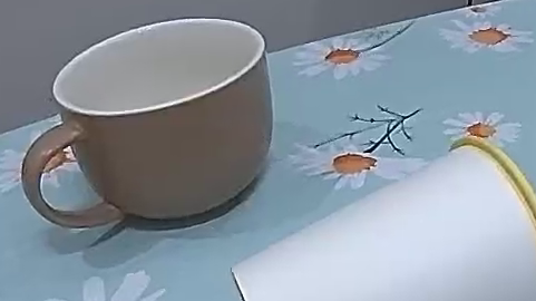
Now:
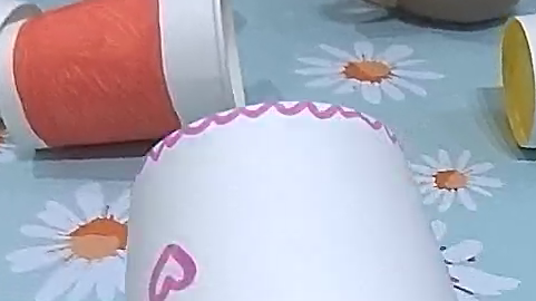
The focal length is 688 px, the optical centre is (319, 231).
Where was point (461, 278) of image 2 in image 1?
out of view
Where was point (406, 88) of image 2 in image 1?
out of view
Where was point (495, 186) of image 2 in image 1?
out of view
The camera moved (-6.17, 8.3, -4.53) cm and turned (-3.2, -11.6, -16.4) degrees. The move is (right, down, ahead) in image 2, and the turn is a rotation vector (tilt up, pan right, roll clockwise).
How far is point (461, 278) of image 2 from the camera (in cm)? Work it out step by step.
Match in image 1: out of view, so can't triangulate
Estimated depth ≈ 21.6 cm
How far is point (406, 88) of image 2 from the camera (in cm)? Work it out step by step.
Match in image 1: out of view, so can't triangulate
Estimated depth ≈ 31.0 cm
